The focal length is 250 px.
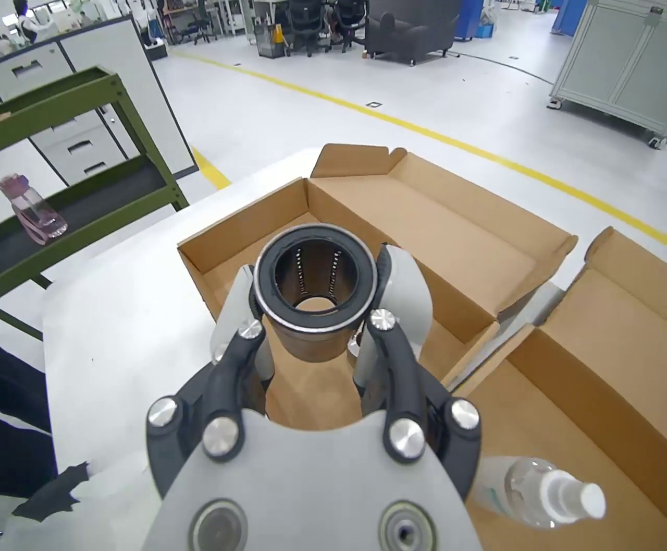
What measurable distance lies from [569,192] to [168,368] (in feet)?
6.076

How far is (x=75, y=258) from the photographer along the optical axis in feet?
4.355

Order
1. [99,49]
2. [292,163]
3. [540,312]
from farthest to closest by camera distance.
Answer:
[99,49], [292,163], [540,312]

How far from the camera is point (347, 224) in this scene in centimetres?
35.0

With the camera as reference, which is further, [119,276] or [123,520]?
[119,276]

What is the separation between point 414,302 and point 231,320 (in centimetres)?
7.3

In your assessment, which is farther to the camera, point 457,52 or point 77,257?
point 457,52

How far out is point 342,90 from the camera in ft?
7.929

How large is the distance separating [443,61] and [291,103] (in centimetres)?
188.3

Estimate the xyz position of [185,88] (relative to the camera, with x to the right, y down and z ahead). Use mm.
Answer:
(-1749, -2338, 3118)

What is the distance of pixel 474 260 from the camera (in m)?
0.291

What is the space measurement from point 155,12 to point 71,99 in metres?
5.914

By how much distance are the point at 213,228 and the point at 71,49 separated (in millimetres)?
1765

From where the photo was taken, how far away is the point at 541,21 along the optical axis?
3482 millimetres

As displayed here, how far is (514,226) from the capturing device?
365 mm

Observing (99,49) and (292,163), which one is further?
(99,49)

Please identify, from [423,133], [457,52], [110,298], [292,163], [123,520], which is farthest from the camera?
[457,52]

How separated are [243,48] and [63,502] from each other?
585.0cm

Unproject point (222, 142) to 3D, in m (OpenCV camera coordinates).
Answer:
(-0.811, -1.034, 2.021)

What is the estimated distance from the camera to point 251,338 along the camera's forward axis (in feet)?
0.278

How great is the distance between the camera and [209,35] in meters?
4.749

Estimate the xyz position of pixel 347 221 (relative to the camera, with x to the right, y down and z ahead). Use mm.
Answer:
(36, -64, 345)

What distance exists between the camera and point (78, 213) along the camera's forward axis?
85.3 cm
